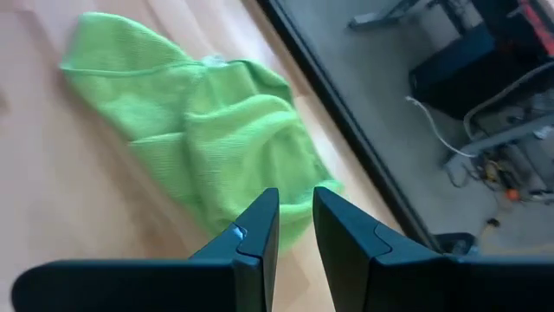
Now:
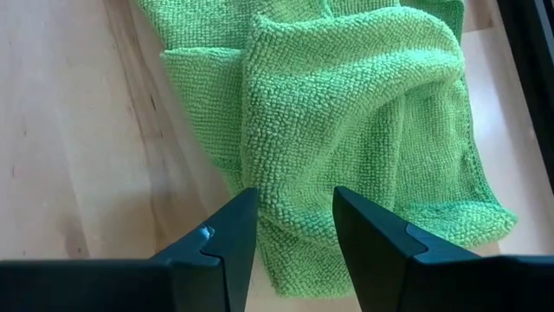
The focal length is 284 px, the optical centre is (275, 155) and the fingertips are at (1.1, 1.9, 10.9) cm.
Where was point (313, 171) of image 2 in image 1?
[240, 186]
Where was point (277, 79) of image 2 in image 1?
[208, 143]
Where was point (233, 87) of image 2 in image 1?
[182, 153]
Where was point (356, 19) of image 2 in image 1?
[238, 106]
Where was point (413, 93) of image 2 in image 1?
[277, 135]
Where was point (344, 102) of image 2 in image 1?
[246, 147]
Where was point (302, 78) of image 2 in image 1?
[221, 140]
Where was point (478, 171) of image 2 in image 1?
[324, 169]
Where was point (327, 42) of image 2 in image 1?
[228, 119]
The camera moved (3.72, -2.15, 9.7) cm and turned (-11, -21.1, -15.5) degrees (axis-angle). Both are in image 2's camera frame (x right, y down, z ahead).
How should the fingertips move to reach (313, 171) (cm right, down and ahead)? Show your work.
Same point in image 1: (240, 186)
Lens distortion: small
Without the rotation = (240, 186) rotated by (11, 21.1, 15.5) degrees = (346, 135)
Parallax in y = 135 - 171 = -36 px
Pixels from centre = 135 - 155 = -20 px
Depth = (focal length × move down - pixels from centre × move ahead) / parallax = (284 × (-2.15) - (-20) × 9.7) / (-36) = (-610.6 - (-194)) / (-36) = -416.6 / (-36) = 11.6 cm
Right of the camera = (x - centre x) × depth / focal length = (313 - 275) × 11.6 / 284 = 1.6 cm
Down from the camera = (y - centre y) × depth / focal length = (171 - 155) × 11.6 / 284 = 0.7 cm
From the fingertips = (right, down, depth) - fingertips = (1.6, 0.7, 11.6) - (1.1, 1.9, 10.9) = (0.5, -1.2, 0.7) cm
If I closed now, would that point be between the fingertips? maybe
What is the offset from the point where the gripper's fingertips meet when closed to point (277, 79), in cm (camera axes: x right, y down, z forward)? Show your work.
Same point in image 1: (208, 143)
Lens distortion: small
Without the rotation = (208, 143) rotated by (11, 21.1, 15.5) degrees = (326, 84)
Parallax in x = 326 - 277 = 49 px
Pixels from centre = 326 - 275 = 51 px
Depth = (focal length × move right - pixels from centre × move ahead) / parallax = (284 × 3.72 - 51 × 9.7) / 49 = (1056.48 - 494.7) / 49 = 561.78 / 49 = 11.5 cm
Right of the camera = (x - centre x) × depth / focal length = (277 - 275) × 11.5 / 284 = 0.1 cm
Down from the camera = (y - centre y) × depth / focal length = (79 - 155) × 11.5 / 284 = -3.1 cm
From the fingertips = (right, down, depth) - fingertips = (0.1, -3.1, 11.5) - (1.1, 1.9, 10.9) = (-1.0, -5.0, 0.6) cm
If I closed now, would that point be between the fingertips? no
